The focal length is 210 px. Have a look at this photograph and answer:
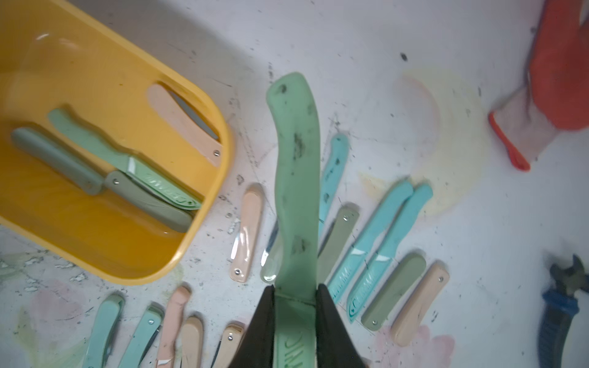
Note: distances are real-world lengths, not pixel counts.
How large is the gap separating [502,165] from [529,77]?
0.086m

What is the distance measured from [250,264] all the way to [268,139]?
0.437 feet

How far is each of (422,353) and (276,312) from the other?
0.278 metres

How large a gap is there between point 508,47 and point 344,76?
0.174m

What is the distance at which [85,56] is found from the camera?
0.682ft

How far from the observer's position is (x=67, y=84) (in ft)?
0.690

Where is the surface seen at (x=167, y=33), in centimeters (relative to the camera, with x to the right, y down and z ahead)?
(-12.6, -14.0, 20.9)

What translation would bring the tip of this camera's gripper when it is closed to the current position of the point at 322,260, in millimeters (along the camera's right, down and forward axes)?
(34, 31, 132)

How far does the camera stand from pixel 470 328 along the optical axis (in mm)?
250

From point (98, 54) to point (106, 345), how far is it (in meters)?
0.301

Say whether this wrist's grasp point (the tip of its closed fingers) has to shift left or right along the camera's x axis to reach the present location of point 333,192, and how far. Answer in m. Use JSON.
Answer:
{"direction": "right", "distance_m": 0.044}

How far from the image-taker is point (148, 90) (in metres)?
0.207

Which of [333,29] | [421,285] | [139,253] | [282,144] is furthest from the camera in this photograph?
[421,285]

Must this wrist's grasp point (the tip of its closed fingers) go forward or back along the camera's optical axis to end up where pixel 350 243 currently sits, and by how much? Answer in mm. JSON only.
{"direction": "forward", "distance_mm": 141}

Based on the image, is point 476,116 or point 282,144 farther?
point 476,116

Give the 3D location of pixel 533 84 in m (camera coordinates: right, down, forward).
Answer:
(0.248, -0.092, 0.211)

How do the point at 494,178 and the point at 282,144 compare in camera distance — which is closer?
the point at 282,144

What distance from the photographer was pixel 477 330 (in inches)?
9.86

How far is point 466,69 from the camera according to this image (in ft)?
0.713

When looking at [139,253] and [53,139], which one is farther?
[53,139]

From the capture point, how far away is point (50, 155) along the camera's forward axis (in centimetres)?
20.6

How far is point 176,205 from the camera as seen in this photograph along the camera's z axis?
218mm

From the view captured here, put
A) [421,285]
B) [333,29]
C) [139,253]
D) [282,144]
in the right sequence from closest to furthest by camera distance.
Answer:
[282,144], [139,253], [333,29], [421,285]

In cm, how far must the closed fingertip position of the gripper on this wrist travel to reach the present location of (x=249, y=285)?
16.5

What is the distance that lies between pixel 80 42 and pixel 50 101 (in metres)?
0.065

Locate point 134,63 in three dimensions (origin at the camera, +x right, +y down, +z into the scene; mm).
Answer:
(-159, -111, 208)

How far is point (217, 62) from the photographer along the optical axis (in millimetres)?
213
